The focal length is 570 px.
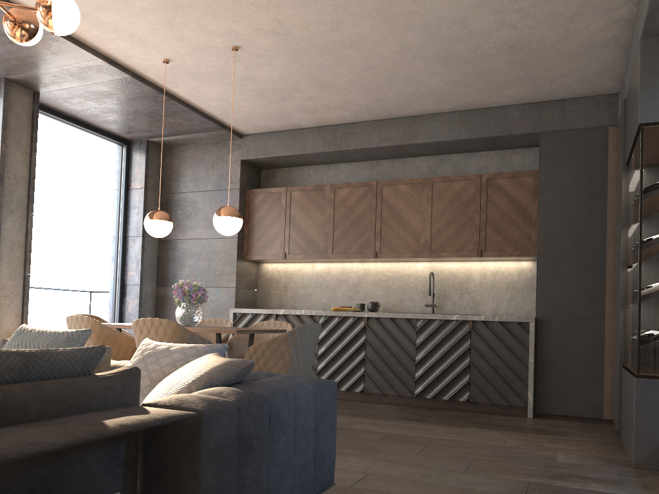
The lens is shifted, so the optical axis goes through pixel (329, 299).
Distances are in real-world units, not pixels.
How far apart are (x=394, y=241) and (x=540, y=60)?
2273mm

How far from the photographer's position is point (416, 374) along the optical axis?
19.1 ft

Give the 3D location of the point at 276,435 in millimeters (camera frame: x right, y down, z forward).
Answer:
(-204, 524, 2179)

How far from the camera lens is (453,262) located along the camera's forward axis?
6285mm

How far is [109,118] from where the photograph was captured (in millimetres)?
6289

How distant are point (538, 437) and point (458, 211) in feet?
8.28

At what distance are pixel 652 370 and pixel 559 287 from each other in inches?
74.7

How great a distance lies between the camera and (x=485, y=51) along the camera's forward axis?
4.56 m

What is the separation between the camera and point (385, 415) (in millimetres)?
5238

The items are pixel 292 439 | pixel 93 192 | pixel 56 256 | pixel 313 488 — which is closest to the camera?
pixel 292 439

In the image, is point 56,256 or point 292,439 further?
point 56,256

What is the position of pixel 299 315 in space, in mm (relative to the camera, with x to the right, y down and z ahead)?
(-336, 184, 6376)

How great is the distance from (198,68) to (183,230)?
251 centimetres

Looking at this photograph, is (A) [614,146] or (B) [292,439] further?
(A) [614,146]

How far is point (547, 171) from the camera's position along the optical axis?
546cm

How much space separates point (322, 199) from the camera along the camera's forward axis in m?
6.57

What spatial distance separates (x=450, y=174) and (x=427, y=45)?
204 centimetres

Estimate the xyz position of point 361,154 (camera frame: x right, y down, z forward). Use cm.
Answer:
(36, -165, 649)

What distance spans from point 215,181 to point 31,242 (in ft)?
7.42

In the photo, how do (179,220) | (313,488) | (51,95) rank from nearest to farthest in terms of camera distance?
(313,488), (51,95), (179,220)

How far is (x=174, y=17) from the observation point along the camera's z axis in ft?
13.8

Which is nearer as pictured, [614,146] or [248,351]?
[248,351]

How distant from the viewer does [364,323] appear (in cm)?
604
